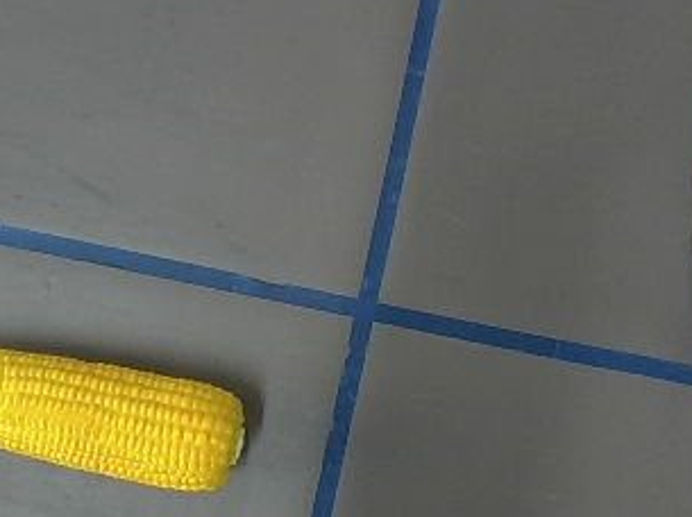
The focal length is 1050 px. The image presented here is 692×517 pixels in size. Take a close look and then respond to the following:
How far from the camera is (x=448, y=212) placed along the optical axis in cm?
52.4

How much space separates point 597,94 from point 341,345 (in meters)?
0.180

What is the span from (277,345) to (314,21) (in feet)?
0.533

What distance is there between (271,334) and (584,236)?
0.538 ft

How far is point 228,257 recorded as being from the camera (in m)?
0.522

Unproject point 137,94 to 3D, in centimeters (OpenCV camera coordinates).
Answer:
(-10.4, -8.2, 51.7)

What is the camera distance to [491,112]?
523 mm

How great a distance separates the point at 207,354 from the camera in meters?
0.524

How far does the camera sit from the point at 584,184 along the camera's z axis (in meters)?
0.526

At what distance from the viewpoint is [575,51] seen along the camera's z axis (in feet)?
1.716

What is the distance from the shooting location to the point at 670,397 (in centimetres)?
53.1

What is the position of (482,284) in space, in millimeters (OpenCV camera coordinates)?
(68, 13, 526)

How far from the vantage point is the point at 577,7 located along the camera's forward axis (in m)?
0.522

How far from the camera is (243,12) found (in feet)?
1.696

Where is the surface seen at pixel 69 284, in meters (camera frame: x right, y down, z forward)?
(-0.138, 0.013, 0.520)

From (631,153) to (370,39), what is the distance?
0.467ft

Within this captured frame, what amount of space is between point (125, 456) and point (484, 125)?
23.5cm

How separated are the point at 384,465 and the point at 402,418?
0.026 meters
